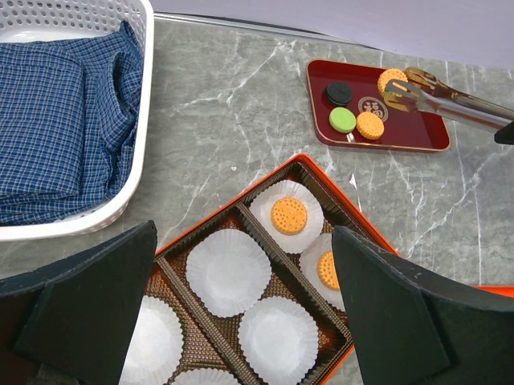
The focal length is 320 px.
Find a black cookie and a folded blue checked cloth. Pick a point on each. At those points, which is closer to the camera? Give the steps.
Black cookie: at (338, 94), depth ≈ 51.1 cm
Folded blue checked cloth: at (55, 120), depth ≈ 35.1 cm
Compare the depths: 35.1 < 51.1
Closer: folded blue checked cloth
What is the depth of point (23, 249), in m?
0.33
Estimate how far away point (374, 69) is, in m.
0.55
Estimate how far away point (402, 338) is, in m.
0.08
